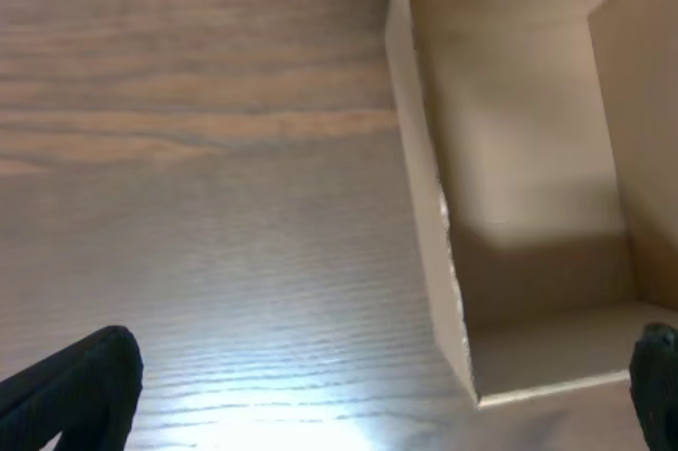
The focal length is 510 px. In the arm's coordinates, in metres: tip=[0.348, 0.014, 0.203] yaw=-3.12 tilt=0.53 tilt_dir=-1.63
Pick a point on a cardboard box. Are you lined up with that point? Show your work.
Cardboard box: at (641, 72)
Where the gripper would land: (364, 273)
Gap right in the image ≈ 0.150 m
Gap up in the image ≈ 0.114 m
Image right, in the arm's axes = (cos(yaw), sin(yaw)) = (cos(-3.12), sin(-3.12)) = (-1.000, -0.022)
Image up, in the arm's axes = (-sin(yaw), cos(yaw)) = (0.022, -1.000)
Move = gap right × image right + gap up × image up = 0.150 × (-1.000, -0.022) + 0.114 × (0.022, -1.000) = (-0.147, -0.117) m
Target = tip + move = (0.348, 0.014) + (-0.147, -0.117) = (0.201, -0.103) m
Distance to move = √((-0.147)² + (-0.117)²) = 0.188 m
Lined up (within 0.02 m)? 0.188 ≥ 0.02, so no
